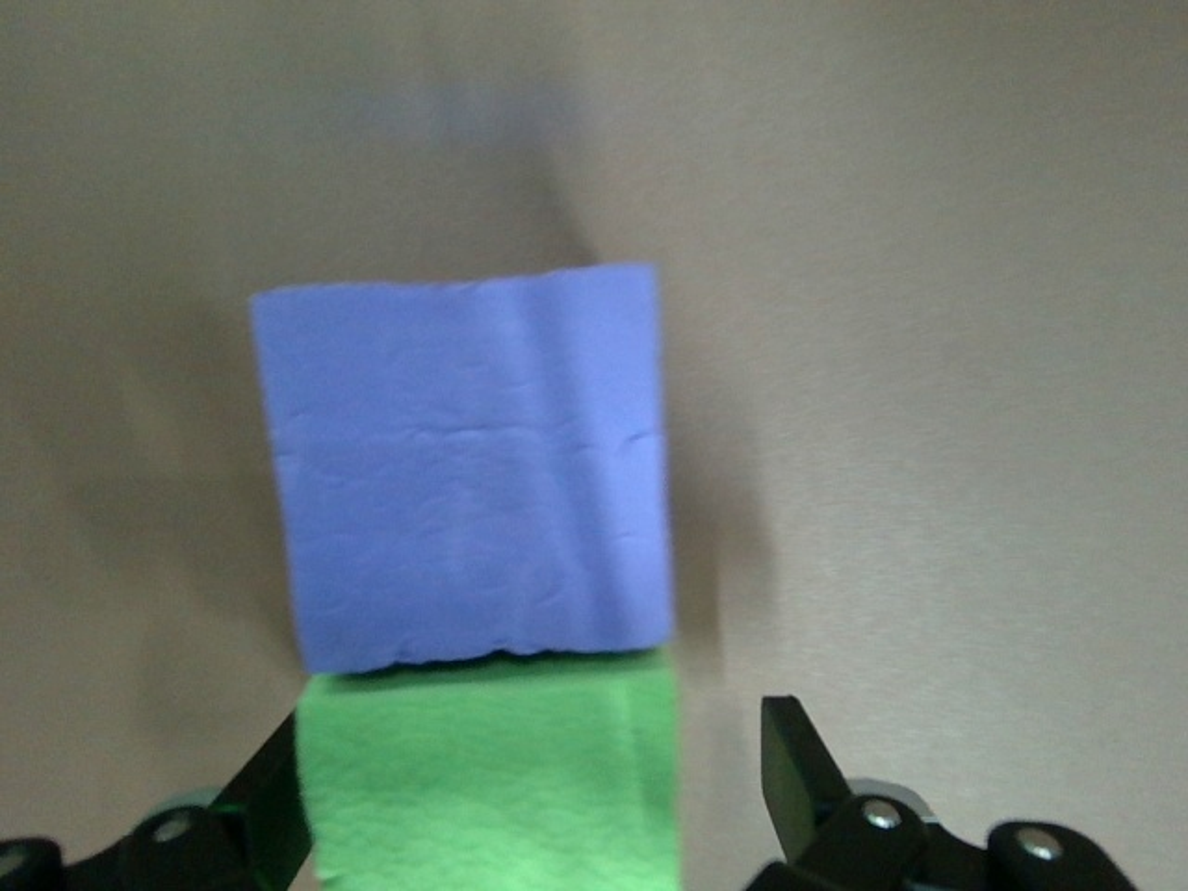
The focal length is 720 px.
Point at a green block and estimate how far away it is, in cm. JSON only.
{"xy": [502, 771], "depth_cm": 11.4}
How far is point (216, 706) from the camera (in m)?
0.182
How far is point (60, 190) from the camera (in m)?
0.167
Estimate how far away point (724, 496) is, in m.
0.170
